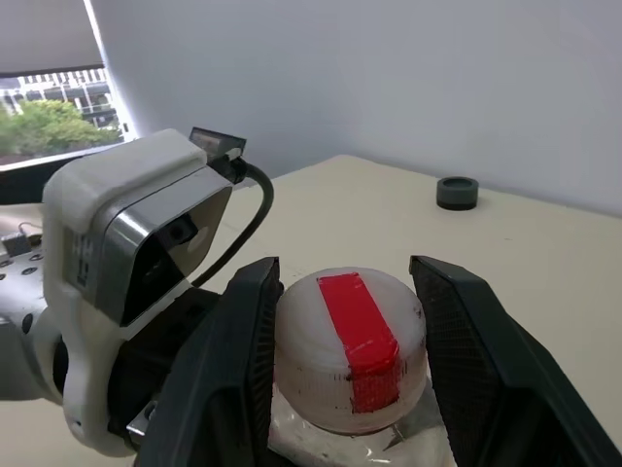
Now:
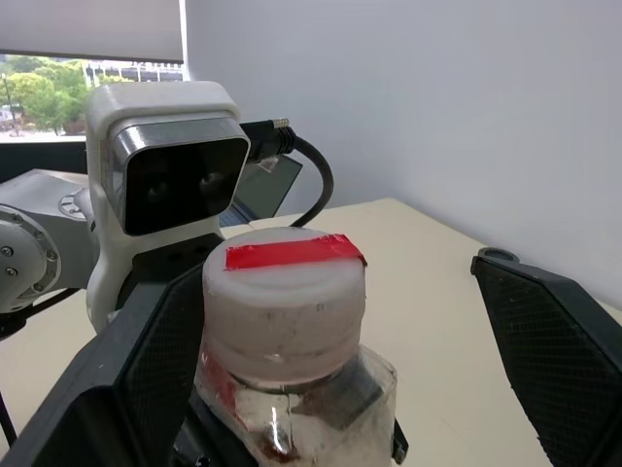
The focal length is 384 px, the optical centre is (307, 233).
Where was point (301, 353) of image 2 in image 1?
moved
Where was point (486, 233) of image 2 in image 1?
[437, 166]
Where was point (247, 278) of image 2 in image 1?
moved
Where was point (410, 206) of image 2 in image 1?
[361, 158]
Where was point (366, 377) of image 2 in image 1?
moved
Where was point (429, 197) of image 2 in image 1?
[377, 144]
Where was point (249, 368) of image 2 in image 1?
moved
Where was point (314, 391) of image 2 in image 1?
moved
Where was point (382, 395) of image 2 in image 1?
moved
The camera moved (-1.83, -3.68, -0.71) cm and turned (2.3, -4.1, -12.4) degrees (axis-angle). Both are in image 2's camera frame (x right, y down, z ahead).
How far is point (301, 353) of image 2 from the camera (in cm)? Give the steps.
Match in image 1: it moved, so can't triangulate
Depth ≈ 8.5 cm
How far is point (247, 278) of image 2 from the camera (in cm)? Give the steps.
Match in image 1: it moved, so can't triangulate
Depth ≈ 8.7 cm
